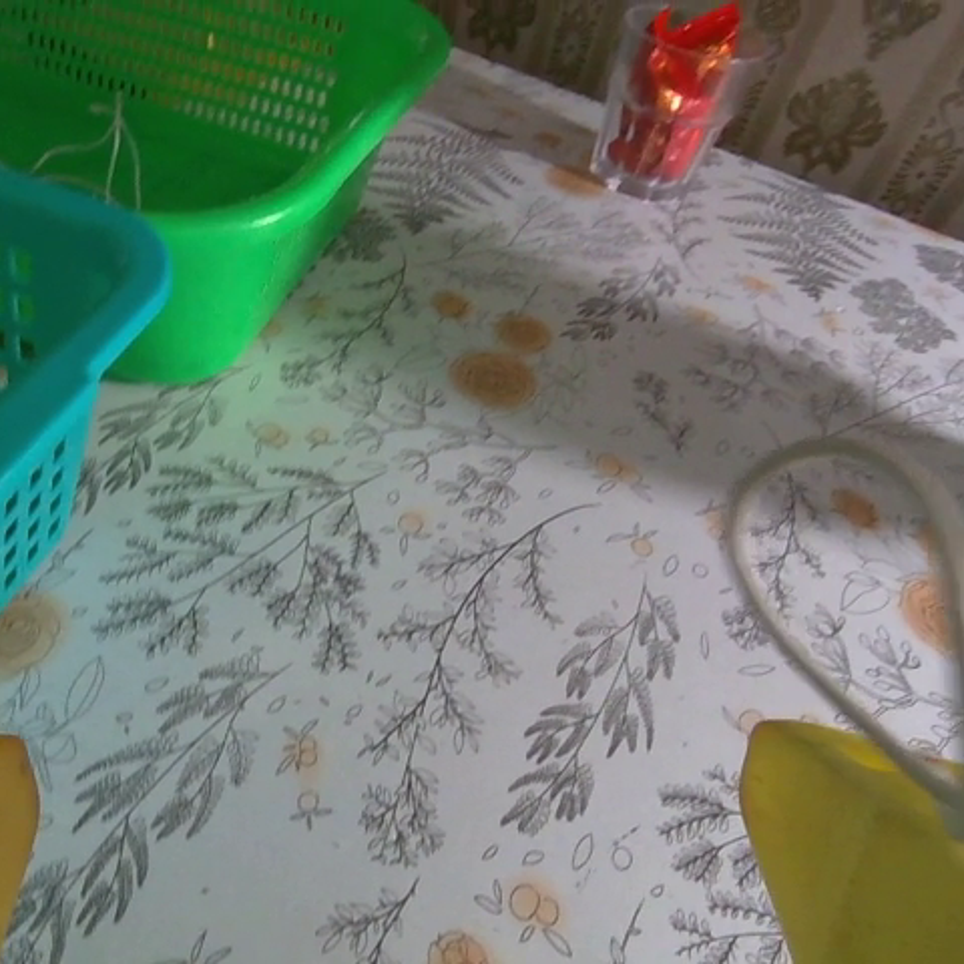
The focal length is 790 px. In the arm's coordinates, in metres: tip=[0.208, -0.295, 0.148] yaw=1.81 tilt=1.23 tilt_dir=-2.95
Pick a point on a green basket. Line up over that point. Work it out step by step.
Green basket: at (246, 242)
Going straight down, the gripper lands: below the image
Error right in the image ≈ -0.036 m
Error up in the image ≈ 0.181 m
Image right, in the arm's axes = (cos(yaw), sin(yaw)) = (cos(1.81), sin(1.81)) = (-0.237, 0.972)
Image up, in the arm's axes = (-sin(yaw), cos(yaw)) = (-0.972, -0.237)
Move = error right × image right + error up × image up = -0.036 × (-0.237, 0.972) + 0.181 × (-0.972, -0.237) = (-0.167, -0.078) m
New position = tip + move = (0.208, -0.295) + (-0.167, -0.078) = (0.041, -0.373) m
Distance to move = √((-0.167)² + (-0.078)²) = 0.184 m
Already lined up (within 0.02 m)? 0.184 ≥ 0.02, so no
